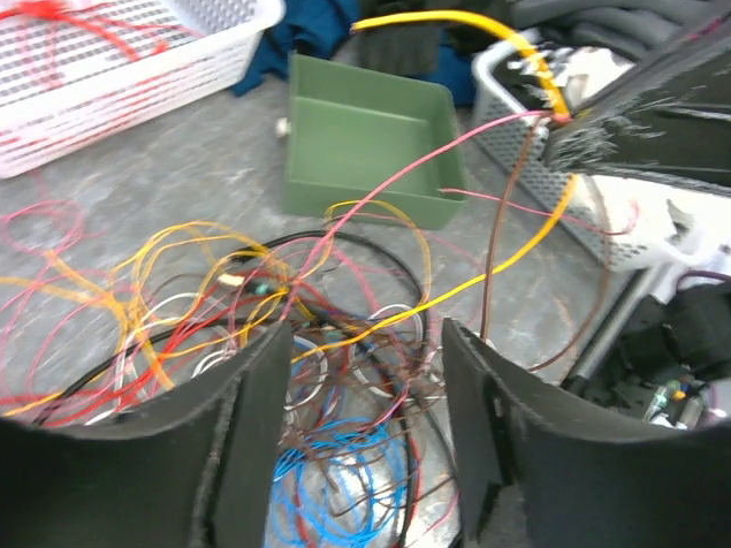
Relative to the camera, the point at column 96, row 378 sits at a depth of 14.3 in.
The distance from the camera to the point at column 143, row 33 minus the distance to the point at column 306, row 481 comes out to 6.5 in.
As the crow flies, the point at column 410, row 130 to the point at column 96, row 378 is 17.9 in.
The point at column 104, row 130 sits 17.4 in from the camera.
The point at column 60, row 263 lies at roughly 15.7 in from the camera.
The point at column 367, row 318 sits 17.8 in from the camera.
